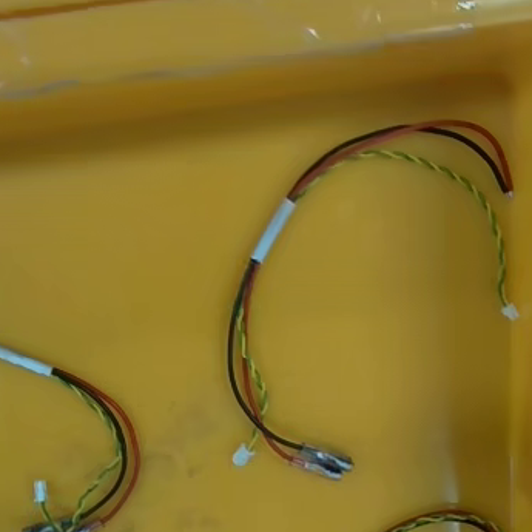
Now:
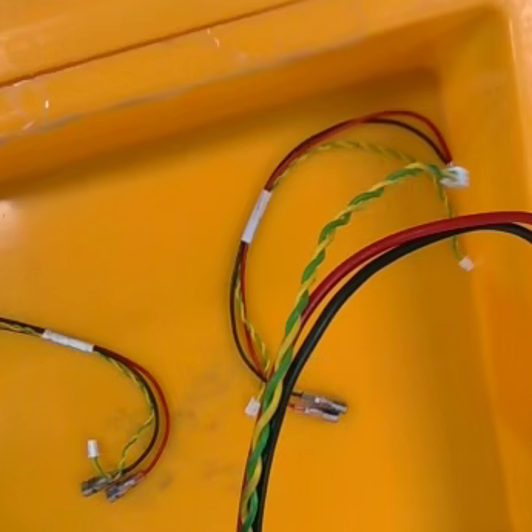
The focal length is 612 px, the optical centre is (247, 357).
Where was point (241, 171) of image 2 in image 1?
[260, 173]
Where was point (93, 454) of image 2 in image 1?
[40, 497]
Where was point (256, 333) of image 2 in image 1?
[257, 371]
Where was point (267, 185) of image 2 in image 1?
[291, 194]
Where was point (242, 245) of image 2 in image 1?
[252, 265]
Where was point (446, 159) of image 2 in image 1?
[506, 186]
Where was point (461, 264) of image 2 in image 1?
[505, 312]
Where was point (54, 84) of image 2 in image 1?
[39, 33]
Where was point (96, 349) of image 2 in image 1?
[55, 372]
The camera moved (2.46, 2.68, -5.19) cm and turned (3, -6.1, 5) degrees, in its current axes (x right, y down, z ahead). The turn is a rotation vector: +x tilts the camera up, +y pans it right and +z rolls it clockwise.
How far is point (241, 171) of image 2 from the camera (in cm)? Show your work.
Same point in image 1: (260, 173)
Lens distortion: small
Corrected for the turn = (260, 173) rotated by (-3, 6.1, -5) degrees = (310, 203)
Disparity in x = 310 - 241 = 69 px
Pixels from centre = 310 - 247 = 63 px
Depth = (focal length * move right - pixels from centre * move ahead) / disparity = (612 * 2.46 - 63 * (-5.19)) / 69 = (1505.52 - (-326.97)) / 69 = 1832.49 / 69 = 26.6 cm
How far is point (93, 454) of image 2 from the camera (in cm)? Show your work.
Same point in image 1: (40, 497)
Lens distortion: small
Corrected for the turn = (40, 497) rotated by (-3, 6.1, -5) degrees = (122, 541)
Disparity in y = 541 - 454 = 87 px
Pixels from centre = 541 - 357 = 184 px
Depth = (focal length * move down - pixels from centre * move ahead) / disparity = (612 * 2.68 - 184 * (-5.19)) / 87 = (1640.16 - (-954.96)) / 87 = 2595.12 / 87 = 29.8 cm
